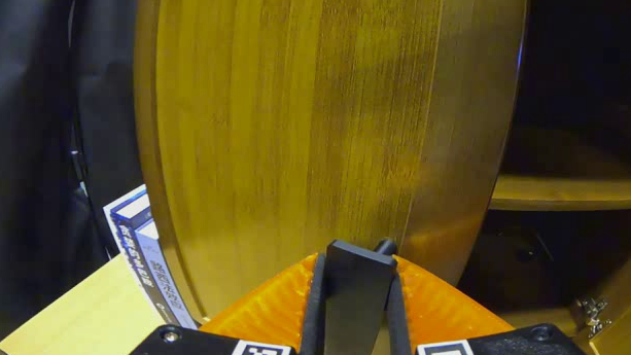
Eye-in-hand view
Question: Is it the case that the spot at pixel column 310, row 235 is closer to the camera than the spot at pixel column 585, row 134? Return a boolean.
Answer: true

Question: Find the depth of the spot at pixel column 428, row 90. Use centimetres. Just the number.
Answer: 12.7

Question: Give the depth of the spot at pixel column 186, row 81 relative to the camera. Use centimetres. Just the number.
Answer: 19.9

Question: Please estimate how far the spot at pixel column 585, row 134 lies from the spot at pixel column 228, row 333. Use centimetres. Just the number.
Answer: 51.0

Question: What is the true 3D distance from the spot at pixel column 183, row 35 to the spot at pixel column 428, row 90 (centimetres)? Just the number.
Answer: 16.1

